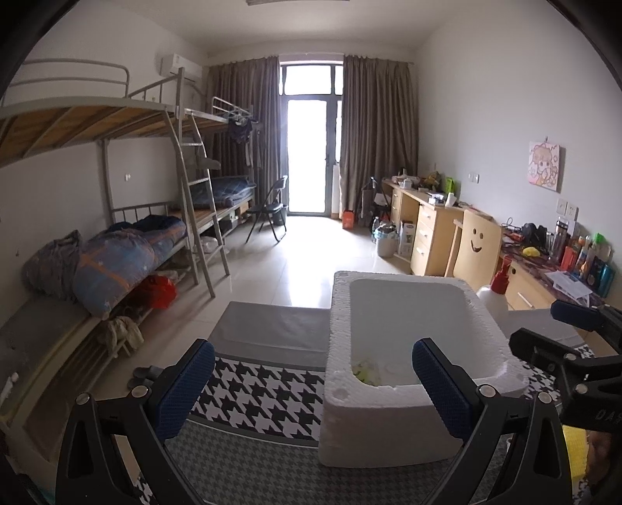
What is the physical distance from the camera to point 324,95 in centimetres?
300.5

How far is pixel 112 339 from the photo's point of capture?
1025mm

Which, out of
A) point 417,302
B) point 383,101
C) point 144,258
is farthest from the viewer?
point 383,101

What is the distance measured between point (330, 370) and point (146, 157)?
10.191 feet

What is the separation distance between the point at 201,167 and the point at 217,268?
986mm

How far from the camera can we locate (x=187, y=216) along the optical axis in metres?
1.709

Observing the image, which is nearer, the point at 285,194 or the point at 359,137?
the point at 359,137

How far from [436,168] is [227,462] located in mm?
3276

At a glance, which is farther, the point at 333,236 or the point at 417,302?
the point at 333,236

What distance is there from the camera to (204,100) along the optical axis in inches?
113.85

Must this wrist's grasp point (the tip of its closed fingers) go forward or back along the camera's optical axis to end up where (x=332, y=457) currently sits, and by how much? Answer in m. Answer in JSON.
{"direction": "forward", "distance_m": 0.053}

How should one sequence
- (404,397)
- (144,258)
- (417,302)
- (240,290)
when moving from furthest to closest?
(240,290) → (144,258) → (417,302) → (404,397)

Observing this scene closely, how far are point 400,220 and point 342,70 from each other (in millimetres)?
2671

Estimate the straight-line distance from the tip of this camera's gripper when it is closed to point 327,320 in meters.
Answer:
0.329

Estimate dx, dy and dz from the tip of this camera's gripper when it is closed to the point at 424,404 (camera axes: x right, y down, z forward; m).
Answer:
(0.072, 0.052, -0.006)

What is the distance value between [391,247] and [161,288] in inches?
88.02

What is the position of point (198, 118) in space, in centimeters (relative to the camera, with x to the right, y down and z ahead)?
(-104.2, -139.0, 167.8)

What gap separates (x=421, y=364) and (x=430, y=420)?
0.083 m

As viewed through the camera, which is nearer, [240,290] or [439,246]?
[439,246]

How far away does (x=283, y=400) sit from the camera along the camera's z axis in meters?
0.294

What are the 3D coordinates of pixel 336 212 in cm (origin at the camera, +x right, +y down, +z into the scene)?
(38.5, -94.2, 378.8)

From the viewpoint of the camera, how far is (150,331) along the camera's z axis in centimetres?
135.9

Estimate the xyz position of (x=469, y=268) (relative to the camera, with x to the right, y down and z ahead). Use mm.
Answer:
(858, -13, 1110)

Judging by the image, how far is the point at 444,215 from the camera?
1572 millimetres

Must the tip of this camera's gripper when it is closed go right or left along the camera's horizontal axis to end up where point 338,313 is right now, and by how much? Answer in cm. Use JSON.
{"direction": "right", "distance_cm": 2.3}

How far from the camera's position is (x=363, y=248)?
2.771 meters

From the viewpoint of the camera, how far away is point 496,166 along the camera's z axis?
1400 mm
